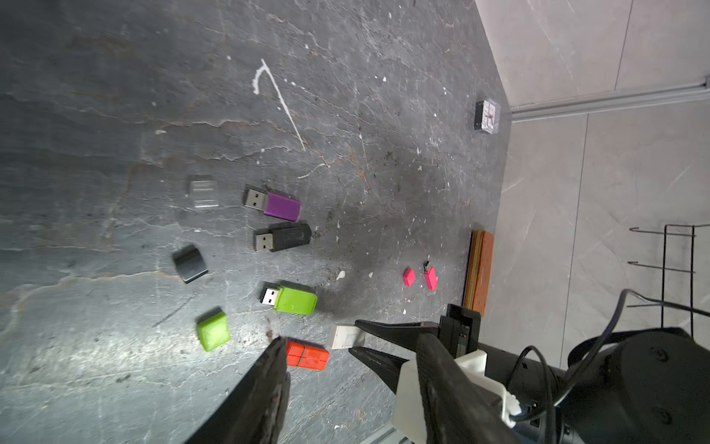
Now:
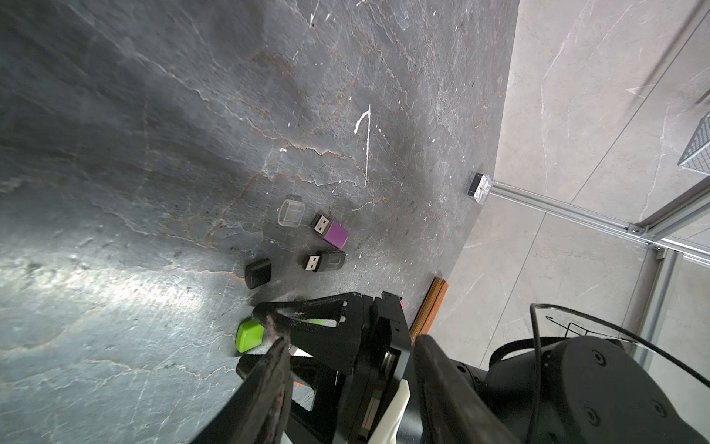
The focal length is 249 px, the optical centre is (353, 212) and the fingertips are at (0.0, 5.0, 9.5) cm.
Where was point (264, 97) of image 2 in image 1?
[104, 82]
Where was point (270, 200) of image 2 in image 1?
[171, 187]
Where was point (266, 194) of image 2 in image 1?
[161, 182]
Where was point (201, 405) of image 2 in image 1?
[189, 414]
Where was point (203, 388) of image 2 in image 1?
[183, 396]
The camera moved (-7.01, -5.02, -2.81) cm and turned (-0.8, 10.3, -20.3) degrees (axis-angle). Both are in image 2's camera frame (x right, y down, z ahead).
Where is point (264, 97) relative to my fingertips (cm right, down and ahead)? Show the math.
In image 1: (104, 82)
Lens distortion: small
Corrected for the turn = (104, 82) rotated by (0.8, -10.3, 20.3) degrees = (74, -56)
Shift in x = 74 - 264 = -190 px
Pixels from centre = 74 - 353 = -279 px
Depth = (focal length * move right - pixels from centre * move ahead) / shift = (249 * (-7.01) - (-279) * (-2.81)) / (-190) = (-1745.49 - 783.99) / (-190) = -2529.48 / (-190) = 13.3 cm
Right of the camera ≈ -4.7 cm
Down from the camera ≈ -5.7 cm
Offset = (right, down, depth) - fingertips = (-4.7, -5.7, 13.3) - (0.0, 5.0, 9.5) = (-4.7, -10.7, 3.8) cm
Would the fingertips close on that exact spot? no
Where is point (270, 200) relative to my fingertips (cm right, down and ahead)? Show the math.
In image 1: (171, 187)
Lens distortion: small
Corrected for the turn = (171, 187) rotated by (0.8, -10.3, 20.3) degrees = (117, 98)
Shift in x = 117 - 270 = -153 px
Pixels from centre = 117 - 353 = -236 px
Depth = (focal length * move right - pixels from centre * move ahead) / shift = (249 * (-7.01) - (-236) * (-2.81)) / (-153) = (-1745.49 - 663.16) / (-153) = -2408.65 / (-153) = 15.7 cm
Right of the camera = (x - centre x) * depth / focal length = (270 - 353) * 15.7 / 249 = -5.2 cm
Down from the camera = (y - centre y) * depth / focal length = (200 - 212) * 15.7 / 249 = -0.8 cm
Offset = (right, down, depth) - fingertips = (-5.2, -0.8, 15.7) - (0.0, 5.0, 9.5) = (-5.2, -5.8, 6.2) cm
Would the fingertips close on that exact spot? no
